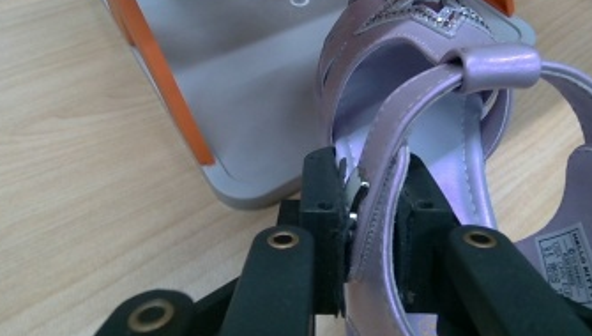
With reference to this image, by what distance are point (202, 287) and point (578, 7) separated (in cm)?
34.2

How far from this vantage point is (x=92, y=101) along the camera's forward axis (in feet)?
0.782

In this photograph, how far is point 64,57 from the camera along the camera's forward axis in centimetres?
26.0

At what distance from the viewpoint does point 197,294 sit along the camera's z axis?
0.579 feet

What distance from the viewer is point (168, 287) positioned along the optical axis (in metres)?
0.178

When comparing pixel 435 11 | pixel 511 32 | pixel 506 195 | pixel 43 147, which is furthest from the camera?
pixel 511 32

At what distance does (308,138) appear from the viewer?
8.26 inches

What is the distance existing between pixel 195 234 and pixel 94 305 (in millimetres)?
51

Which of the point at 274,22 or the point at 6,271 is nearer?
the point at 6,271

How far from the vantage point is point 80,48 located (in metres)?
0.265

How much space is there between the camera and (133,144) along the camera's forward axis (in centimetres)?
22.1

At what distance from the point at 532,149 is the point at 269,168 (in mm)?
152

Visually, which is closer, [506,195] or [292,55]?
[506,195]

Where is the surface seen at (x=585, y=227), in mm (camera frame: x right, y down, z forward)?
(73, 15, 92)

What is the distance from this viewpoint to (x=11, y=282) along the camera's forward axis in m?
0.181

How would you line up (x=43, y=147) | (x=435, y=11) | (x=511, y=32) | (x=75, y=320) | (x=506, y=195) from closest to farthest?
1. (x=435, y=11)
2. (x=75, y=320)
3. (x=506, y=195)
4. (x=43, y=147)
5. (x=511, y=32)

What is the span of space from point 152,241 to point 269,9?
177 millimetres

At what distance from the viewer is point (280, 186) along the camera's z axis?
19.4cm

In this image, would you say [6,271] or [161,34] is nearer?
[6,271]

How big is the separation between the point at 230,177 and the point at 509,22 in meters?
0.223

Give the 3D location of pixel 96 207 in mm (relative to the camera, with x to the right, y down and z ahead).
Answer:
(-100, 20, 200)

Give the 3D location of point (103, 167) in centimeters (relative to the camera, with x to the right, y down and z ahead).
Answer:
(-10.4, -0.1, 21.3)
